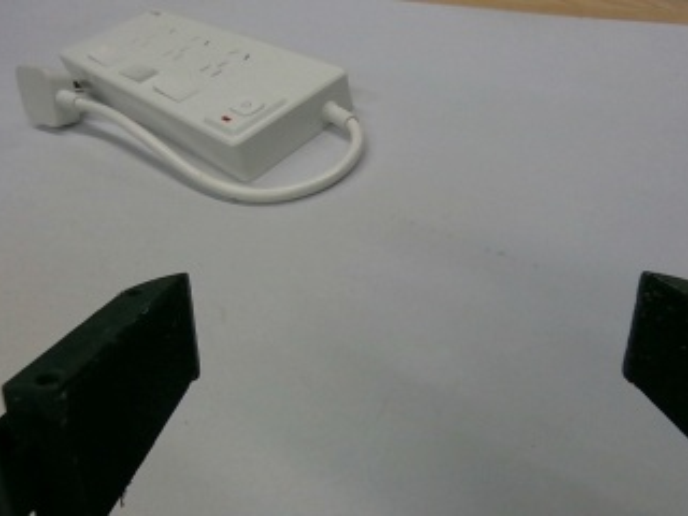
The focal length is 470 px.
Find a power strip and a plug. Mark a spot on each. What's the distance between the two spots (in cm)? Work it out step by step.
Power strip: pixel (228, 95), depth ~ 26.2 cm
Plug: pixel (39, 80), depth ~ 29.1 cm
Gap across the image ~ 12.9 cm
Depth gap = 29.1 - 26.2 = 2.9 cm
Total distance = sqrt(gap across the image**2 + depth gap**2) = sqrt(12.9**2 + 2.9**2) = 13.2 cm
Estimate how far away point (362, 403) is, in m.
0.159
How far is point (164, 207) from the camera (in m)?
0.242
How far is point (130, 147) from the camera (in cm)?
28.5
